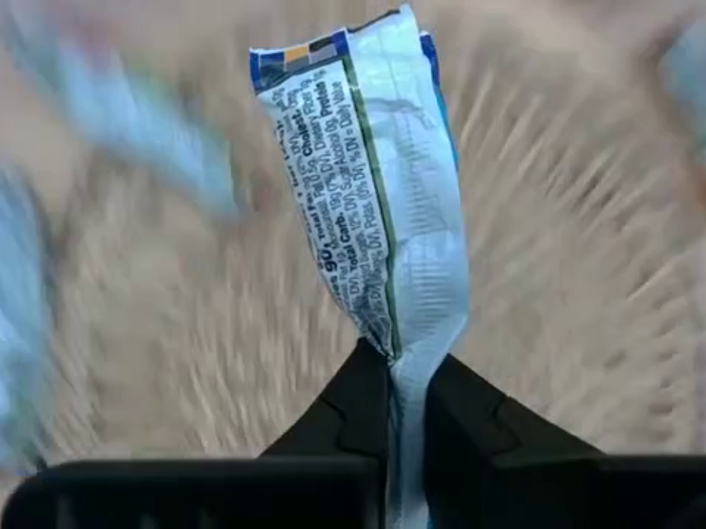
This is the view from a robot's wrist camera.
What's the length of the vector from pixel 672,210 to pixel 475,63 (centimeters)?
Approximately 14.9 cm.

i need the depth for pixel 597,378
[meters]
It's 0.264 m away.

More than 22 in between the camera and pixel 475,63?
No

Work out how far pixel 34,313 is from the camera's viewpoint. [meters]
It's about 0.191 m away.

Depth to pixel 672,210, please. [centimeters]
It's 28.5 cm away.

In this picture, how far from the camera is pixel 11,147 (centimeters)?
Estimated at 20.8 cm.

